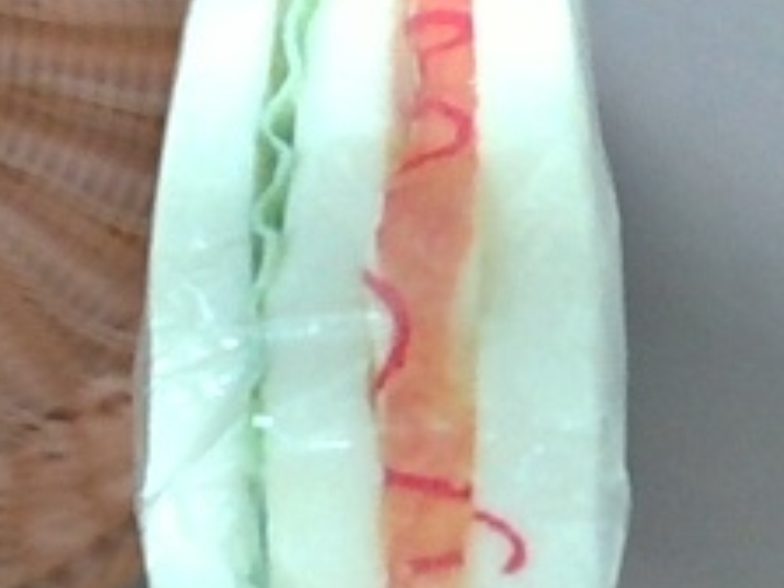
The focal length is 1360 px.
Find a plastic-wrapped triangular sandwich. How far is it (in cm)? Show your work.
Position in the image: (386, 502)
Edge pixels: (141, 501), (624, 490)
Size in pixels = √((624 − 141)² + (501 − 490)²) = 483 px
True size ≈ 4.6 cm
Depth = focal length × true size ÷ size in pixels = 1360 × 4.6 ÷ 483 = 13.0 cm
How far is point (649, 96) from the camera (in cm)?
32.8
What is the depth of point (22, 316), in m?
0.339
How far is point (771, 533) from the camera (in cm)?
35.3
